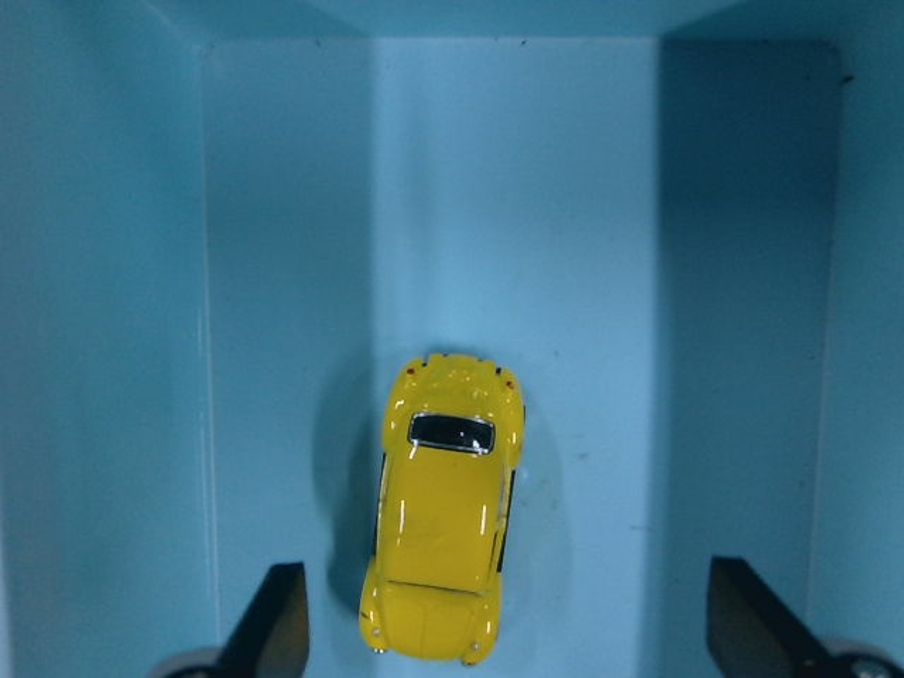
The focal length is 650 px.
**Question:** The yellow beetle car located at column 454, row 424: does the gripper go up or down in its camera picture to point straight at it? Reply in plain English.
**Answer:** To point right at the yellow beetle car, the image-frame shift for the gripper is up.

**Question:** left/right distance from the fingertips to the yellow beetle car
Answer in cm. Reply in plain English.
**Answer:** Centering the tool tip on the yellow beetle car calls for a sideways translation of 1.3 cm left.

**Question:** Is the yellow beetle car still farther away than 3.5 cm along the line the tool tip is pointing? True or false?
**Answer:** True.

